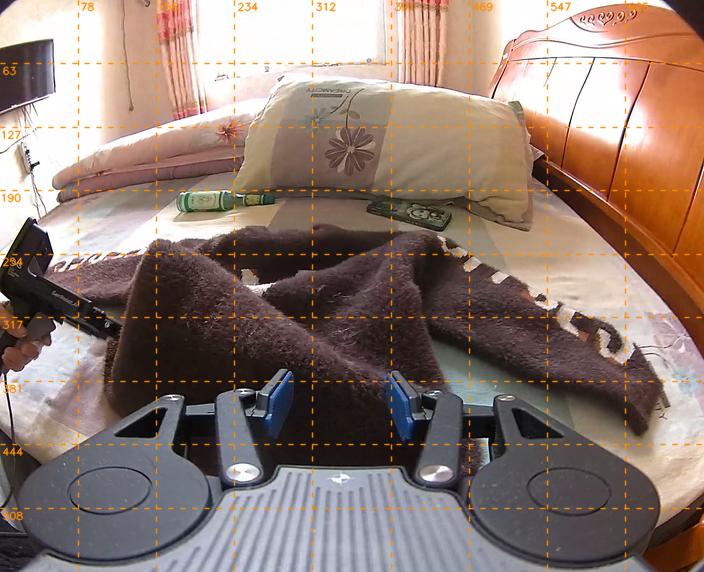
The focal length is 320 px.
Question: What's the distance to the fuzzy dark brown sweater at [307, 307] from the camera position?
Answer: The fuzzy dark brown sweater at [307, 307] sits about 32.8 cm away.

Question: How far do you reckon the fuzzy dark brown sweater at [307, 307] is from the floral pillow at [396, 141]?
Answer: ~44.8 cm

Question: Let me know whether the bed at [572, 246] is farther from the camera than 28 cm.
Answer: yes

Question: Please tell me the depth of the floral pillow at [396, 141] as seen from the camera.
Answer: 59.7 cm.

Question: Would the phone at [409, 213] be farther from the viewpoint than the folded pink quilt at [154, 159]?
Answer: no

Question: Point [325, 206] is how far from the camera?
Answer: Close to 64.8 cm.

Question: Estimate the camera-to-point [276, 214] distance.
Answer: The depth is 62.9 cm.

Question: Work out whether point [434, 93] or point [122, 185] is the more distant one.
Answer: Point [122, 185] is more distant.

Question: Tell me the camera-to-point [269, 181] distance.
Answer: The depth is 68.9 cm.

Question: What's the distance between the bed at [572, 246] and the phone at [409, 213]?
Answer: Just about 33.4 cm.

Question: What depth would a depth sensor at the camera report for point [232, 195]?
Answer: About 68.2 cm.

